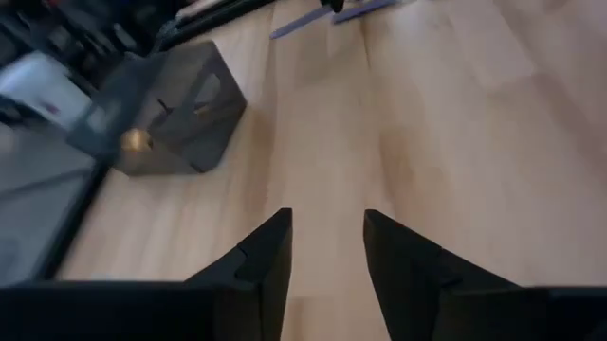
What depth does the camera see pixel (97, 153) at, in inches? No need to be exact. I'd estimate 15 in.
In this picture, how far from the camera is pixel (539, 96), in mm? Roughly 235 mm.
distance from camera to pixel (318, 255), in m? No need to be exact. Estimated at 0.23 m.
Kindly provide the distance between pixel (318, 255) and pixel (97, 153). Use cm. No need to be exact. Just about 31 cm.
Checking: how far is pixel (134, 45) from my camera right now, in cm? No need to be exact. Approximately 278 cm.
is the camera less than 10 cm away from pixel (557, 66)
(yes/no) no
